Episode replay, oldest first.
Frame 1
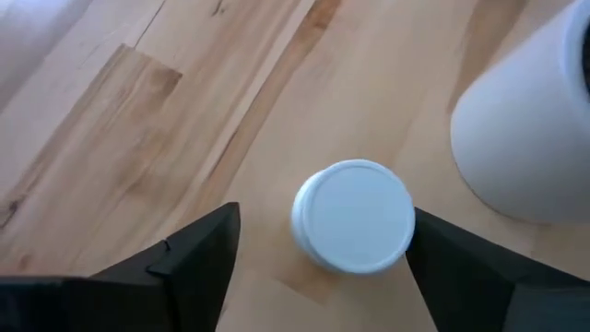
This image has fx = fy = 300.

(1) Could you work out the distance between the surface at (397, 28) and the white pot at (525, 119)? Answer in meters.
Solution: 0.105
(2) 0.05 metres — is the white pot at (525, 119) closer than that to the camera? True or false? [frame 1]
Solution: false
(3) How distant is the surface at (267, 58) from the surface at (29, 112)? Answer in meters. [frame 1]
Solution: 0.139
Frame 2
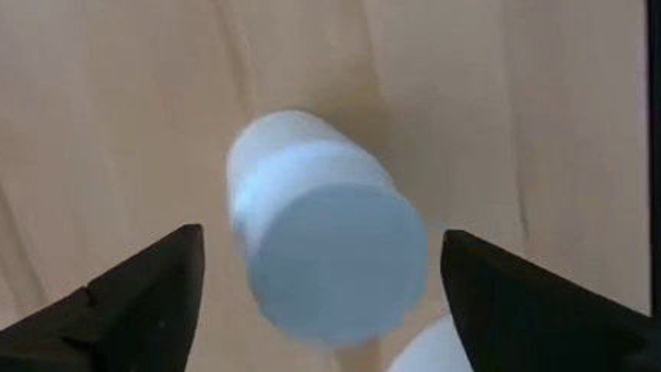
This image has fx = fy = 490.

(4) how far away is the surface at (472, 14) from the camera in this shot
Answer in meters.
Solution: 0.161
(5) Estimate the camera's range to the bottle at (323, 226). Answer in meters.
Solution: 0.090
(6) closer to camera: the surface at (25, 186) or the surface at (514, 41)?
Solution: surface at (25, 186)
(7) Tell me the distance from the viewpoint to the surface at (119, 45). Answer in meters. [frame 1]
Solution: 0.178
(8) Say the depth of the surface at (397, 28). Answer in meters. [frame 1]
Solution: 0.192
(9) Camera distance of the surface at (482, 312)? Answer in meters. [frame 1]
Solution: 0.067
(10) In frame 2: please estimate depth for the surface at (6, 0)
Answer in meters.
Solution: 0.129
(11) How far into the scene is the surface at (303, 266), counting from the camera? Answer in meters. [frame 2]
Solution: 0.091
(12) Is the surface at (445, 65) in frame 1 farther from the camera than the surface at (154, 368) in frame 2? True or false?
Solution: true
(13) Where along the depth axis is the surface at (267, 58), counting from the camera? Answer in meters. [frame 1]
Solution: 0.182
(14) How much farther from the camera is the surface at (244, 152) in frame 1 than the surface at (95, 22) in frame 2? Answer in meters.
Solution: 0.033
